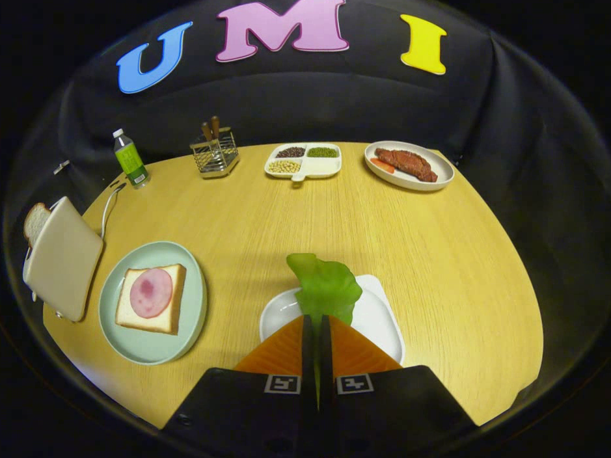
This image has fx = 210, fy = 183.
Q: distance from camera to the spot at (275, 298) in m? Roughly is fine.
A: 0.22 m
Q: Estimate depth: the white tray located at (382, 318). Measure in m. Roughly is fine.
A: 0.19 m
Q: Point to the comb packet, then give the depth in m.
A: not in view
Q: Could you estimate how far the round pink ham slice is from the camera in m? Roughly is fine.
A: 0.21 m
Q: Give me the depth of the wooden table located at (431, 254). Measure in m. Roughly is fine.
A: 0.26 m
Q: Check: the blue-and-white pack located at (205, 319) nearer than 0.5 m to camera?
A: not found
